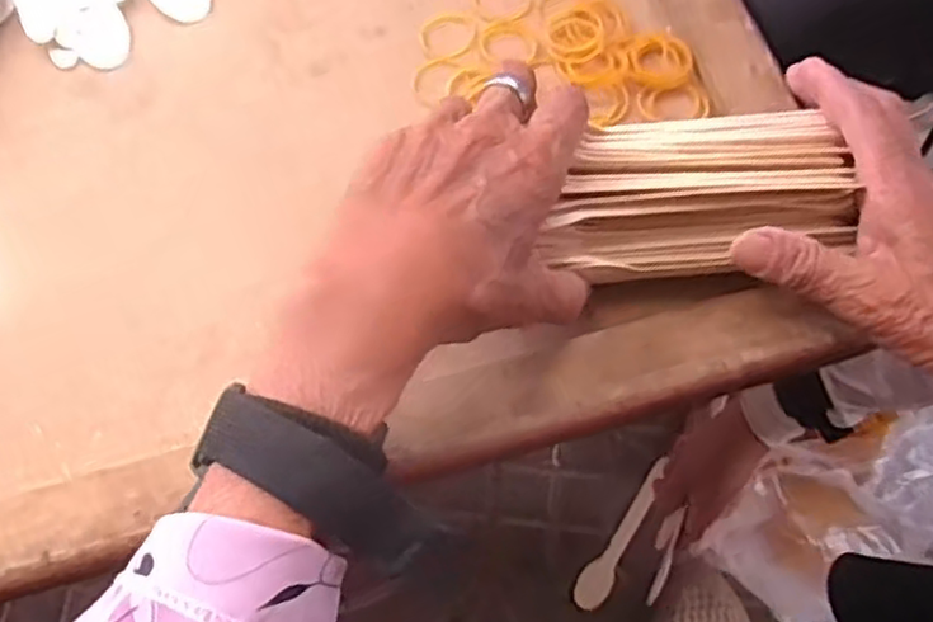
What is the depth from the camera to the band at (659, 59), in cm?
42.3
